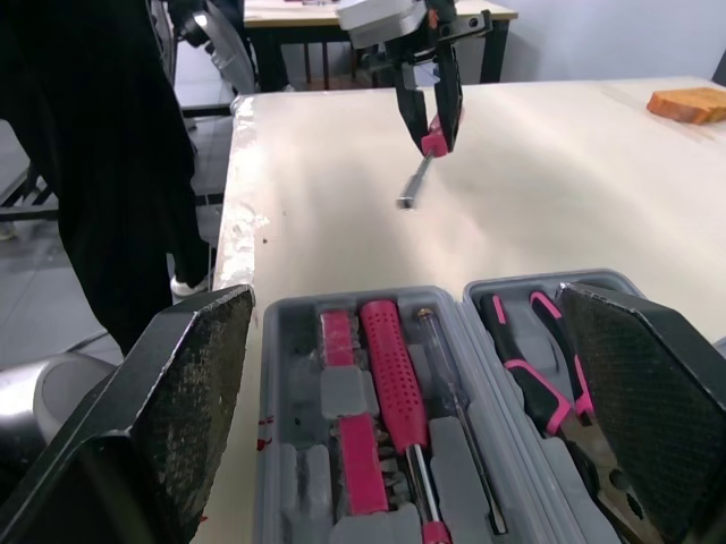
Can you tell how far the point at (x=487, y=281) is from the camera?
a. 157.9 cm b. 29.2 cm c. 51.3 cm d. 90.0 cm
b.
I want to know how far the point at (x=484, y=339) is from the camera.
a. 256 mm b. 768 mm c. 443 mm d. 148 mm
a.
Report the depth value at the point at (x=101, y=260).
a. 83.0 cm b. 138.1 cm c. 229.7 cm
a.
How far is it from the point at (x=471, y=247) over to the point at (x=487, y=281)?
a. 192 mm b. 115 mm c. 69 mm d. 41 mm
c.
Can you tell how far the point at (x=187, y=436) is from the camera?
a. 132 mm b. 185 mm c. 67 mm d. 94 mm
c.
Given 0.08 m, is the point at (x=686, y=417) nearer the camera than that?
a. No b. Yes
b.
